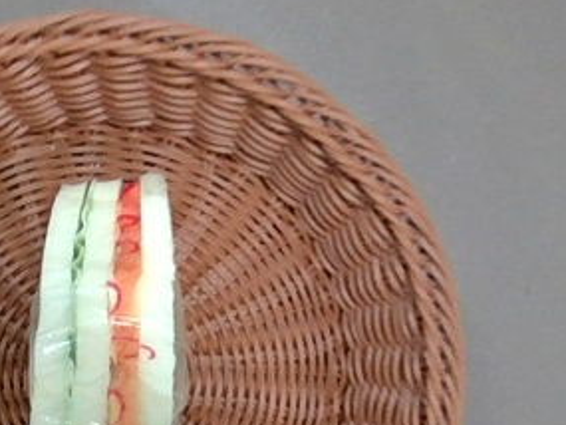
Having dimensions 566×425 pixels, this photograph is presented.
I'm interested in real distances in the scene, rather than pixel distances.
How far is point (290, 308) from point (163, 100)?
107 millimetres

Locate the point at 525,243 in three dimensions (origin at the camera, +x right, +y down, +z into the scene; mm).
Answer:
(112, 16, 384)

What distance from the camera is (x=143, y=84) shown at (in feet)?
1.029

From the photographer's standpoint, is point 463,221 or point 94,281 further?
point 463,221

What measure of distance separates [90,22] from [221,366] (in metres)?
0.155

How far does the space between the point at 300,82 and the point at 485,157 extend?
0.386 ft

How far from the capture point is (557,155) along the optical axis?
386mm

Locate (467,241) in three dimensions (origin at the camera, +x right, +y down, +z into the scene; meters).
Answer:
(0.085, 0.015, 0.379)

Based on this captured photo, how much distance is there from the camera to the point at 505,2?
38.1 cm

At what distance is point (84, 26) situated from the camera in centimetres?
29.4

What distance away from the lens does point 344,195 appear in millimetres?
319

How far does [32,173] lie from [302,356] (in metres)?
0.145

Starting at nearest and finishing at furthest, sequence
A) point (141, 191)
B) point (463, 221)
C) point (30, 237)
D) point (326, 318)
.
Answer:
point (141, 191), point (30, 237), point (326, 318), point (463, 221)

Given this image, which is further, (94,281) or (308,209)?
(308,209)

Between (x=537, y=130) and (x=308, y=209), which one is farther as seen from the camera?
(x=537, y=130)

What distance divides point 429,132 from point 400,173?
0.070m

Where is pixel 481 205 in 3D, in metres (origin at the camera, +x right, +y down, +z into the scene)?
(0.090, -0.002, 0.380)

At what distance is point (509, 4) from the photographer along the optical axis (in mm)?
382

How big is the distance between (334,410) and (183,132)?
0.143 metres

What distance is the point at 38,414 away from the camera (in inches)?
9.43

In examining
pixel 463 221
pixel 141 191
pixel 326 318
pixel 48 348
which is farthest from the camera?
pixel 463 221

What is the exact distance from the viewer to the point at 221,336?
0.341 meters

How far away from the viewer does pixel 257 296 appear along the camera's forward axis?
34.3 centimetres
